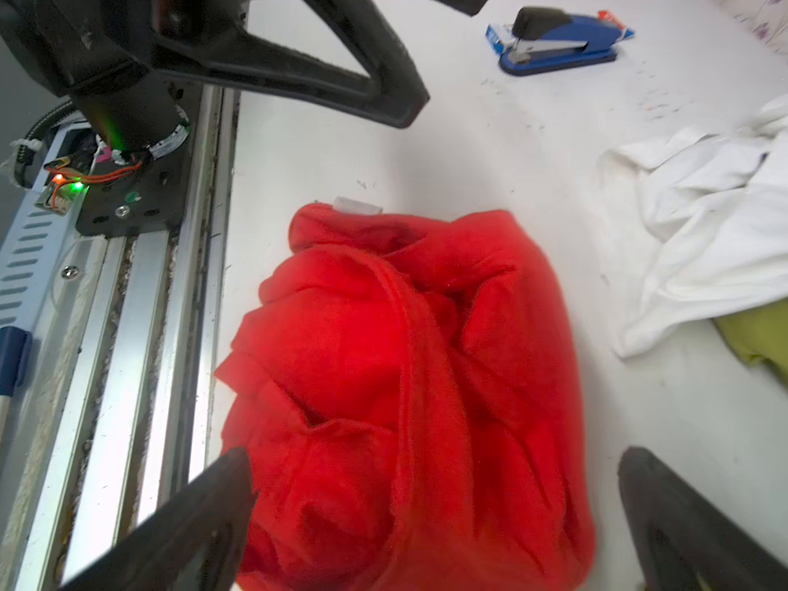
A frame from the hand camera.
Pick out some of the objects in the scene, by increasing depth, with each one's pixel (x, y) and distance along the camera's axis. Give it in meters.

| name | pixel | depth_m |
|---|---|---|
| red cloth | [406, 412] | 0.121 |
| blue stapler | [538, 40] | 0.430 |

